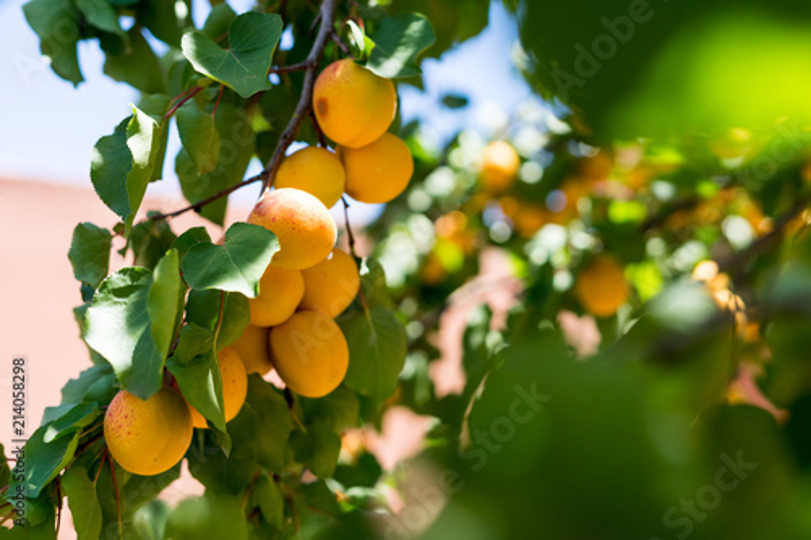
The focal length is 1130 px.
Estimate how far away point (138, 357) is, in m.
0.519
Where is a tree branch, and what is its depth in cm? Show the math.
Location: (208, 198)
Endpoints: (150, 219), (261, 177)
Apparent size = √((261 - 150)² + (219 - 177)²) = 119 px
True size ≈ 6.7 cm
Depth = focal length · true size / apparent size = 1130 · 6.7 / 119 = 63.6 cm
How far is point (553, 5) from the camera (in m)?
0.298
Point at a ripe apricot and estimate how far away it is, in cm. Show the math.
Location: (354, 104)
Endpoints: (325, 68), (381, 133)
Apparent size = √((381 - 325)² + (133 - 68)²) = 86 px
True size ≈ 4.7 cm
Depth = focal length · true size / apparent size = 1130 · 4.7 / 86 = 61.8 cm
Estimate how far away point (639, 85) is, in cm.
29.3
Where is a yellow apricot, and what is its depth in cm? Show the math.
Location: (148, 430)
Endpoints: (107, 443), (190, 417)
Apparent size = √((190 - 107)² + (443 - 417)²) = 87 px
True size ≈ 4.2 cm
Depth = focal length · true size / apparent size = 1130 · 4.2 / 87 = 54.6 cm
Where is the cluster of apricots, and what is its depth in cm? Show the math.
Location: (289, 271)
Endpoints: (159, 472), (393, 86)
Apparent size = √((393 - 159)² + (472 - 86)²) = 451 px
True size ≈ 24.4 cm
Depth = focal length · true size / apparent size = 1130 · 24.4 / 451 = 61.1 cm
